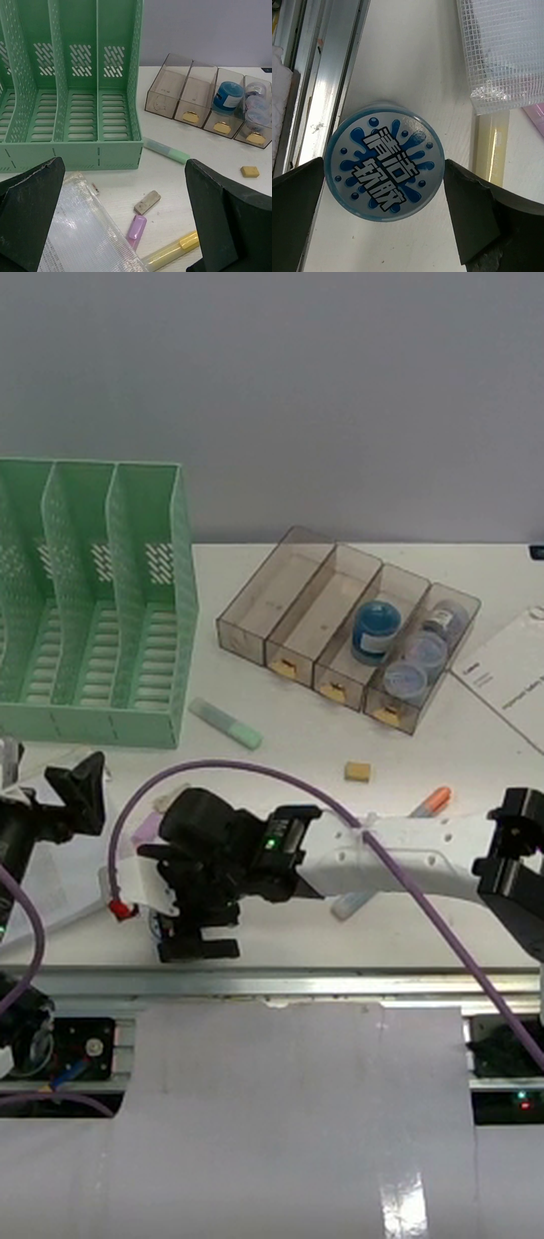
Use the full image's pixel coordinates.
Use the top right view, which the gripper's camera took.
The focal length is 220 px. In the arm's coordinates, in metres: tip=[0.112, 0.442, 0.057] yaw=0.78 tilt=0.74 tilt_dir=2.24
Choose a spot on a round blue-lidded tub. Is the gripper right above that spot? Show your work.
Round blue-lidded tub: pixel (381, 181)
Spot straight below the gripper: (382, 164)
Gap right in the picture ~ -0.003 m
Gap up in the picture ~ -0.006 m
Picture right, in the arm's axes = (cos(yaw), sin(yaw)) = (cos(0.78), sin(0.78)) = (0.711, 0.703)
Picture up, in the arm's axes = (-sin(yaw), cos(yaw)) = (-0.703, 0.711)
Move = gap right * picture right + gap up * picture up = -0.003 * (0.711, 0.703) + (-0.006) * (-0.703, 0.711) = (0.002, -0.006) m
Goal = tip + move = (0.112, 0.442) + (0.002, -0.006) = (0.114, 0.436) m
Distance to move = sqrt(0.002**2 + (-0.006)**2) = 0.006 m
Lined up (within 0.02 m)? 0.006 < 0.02, so yes
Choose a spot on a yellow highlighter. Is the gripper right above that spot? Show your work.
Yellow highlighter: pixel (488, 141)
Spot straight below the gripper: (382, 164)
Gap right in the picture ~ 0.087 m
Gap up in the picture ~ 0.011 m
Picture right, in the arm's axes = (cos(yaw), sin(yaw)) = (cos(0.78), sin(0.78)) = (0.711, 0.703)
Picture up, in the arm's axes = (-sin(yaw), cos(yaw)) = (-0.703, 0.711)
Move = gap right * picture right + gap up * picture up = 0.087 * (0.711, 0.703) + 0.011 * (-0.703, 0.711) = (0.054, 0.069) m
Goal = tip + move = (0.112, 0.442) + (0.054, 0.069) = (0.166, 0.511) m
Distance to move = sqrt(0.054**2 + 0.069**2) = 0.088 m
Lined up (within 0.02 m)? 0.088 >= 0.02, so no
